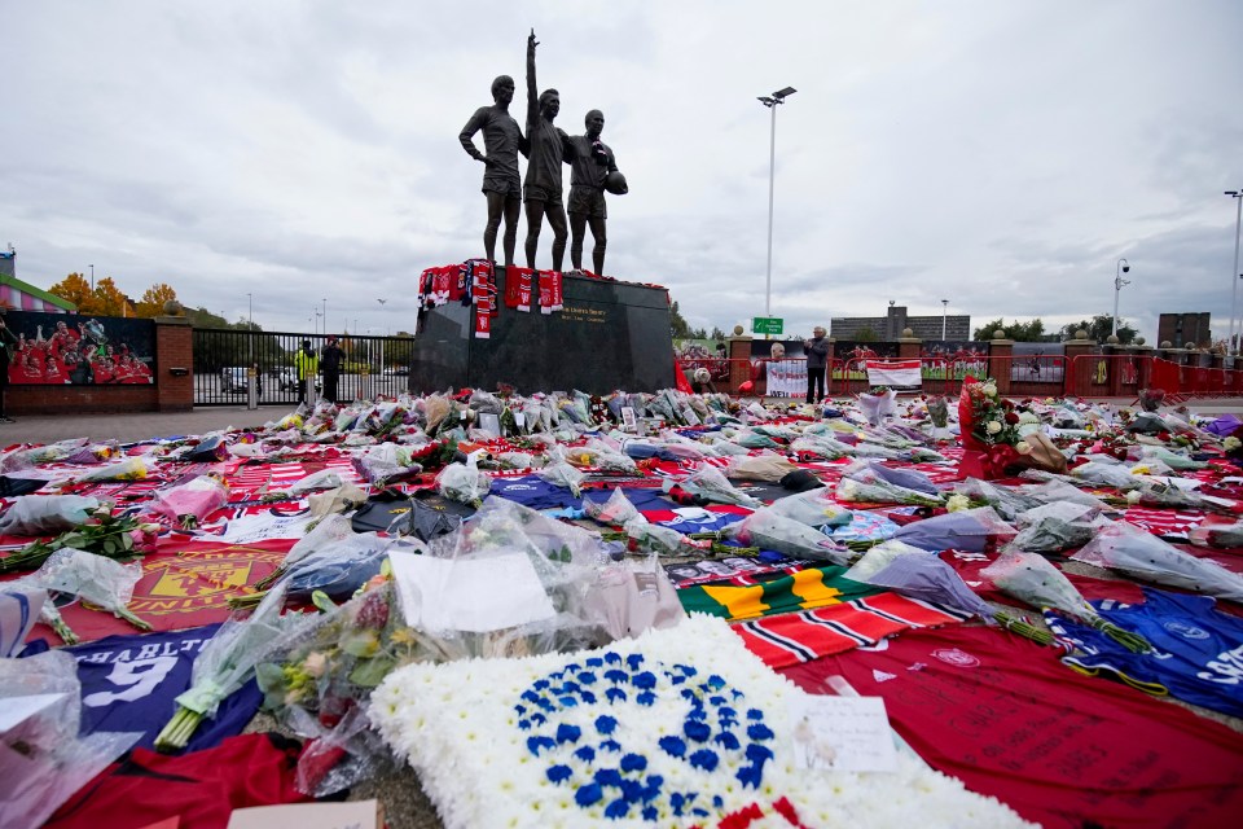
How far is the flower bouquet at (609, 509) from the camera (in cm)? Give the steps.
Edge pixels: (583, 503), (642, 516)
True span: about 38.6 cm
Apparent span = sqrt((642 - 583)^2 + (516 - 503)^2) = 60 px
Focal length: about 620 px
Distance from the camera = focal length * true span / apparent span = 620 * 38.6 / 60 = 398.9 cm
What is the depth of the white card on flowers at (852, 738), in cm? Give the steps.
Edge pixels: (794, 733), (894, 733)
True span: about 25.2 cm
Apparent span = 894 - 794 = 100 px
Distance from the camera = focal length * true span / apparent span = 620 * 25.2 / 100 = 156.2 cm
